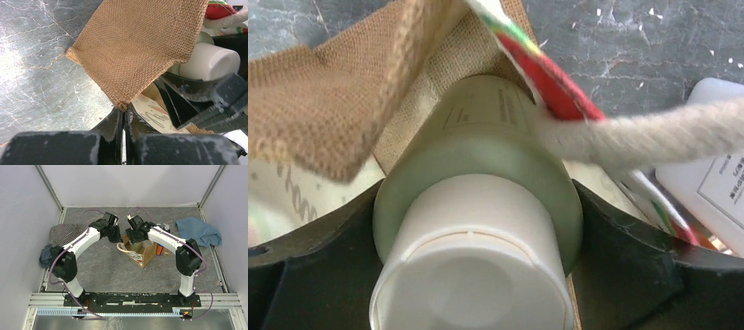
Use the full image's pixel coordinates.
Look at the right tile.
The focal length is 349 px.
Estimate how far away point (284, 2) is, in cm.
20.2
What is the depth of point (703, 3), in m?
0.203
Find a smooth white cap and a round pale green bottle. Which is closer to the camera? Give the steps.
Smooth white cap: pixel (470, 293), depth ≈ 7.6 cm
Round pale green bottle: pixel (483, 159), depth ≈ 9.8 cm
Comparison: 7.6 < 9.8
Closer: smooth white cap
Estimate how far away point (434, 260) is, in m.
0.073
